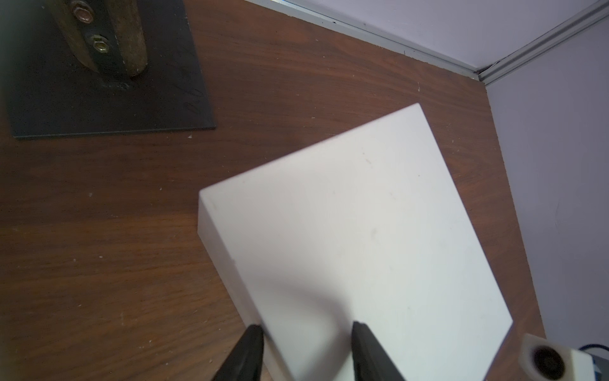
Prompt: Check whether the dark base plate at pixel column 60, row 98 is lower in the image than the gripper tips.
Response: No

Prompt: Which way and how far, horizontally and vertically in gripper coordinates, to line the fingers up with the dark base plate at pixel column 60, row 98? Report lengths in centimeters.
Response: Left 19.7 centimeters, up 8.1 centimeters

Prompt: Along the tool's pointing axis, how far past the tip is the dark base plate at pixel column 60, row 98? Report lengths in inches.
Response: 5.0 inches

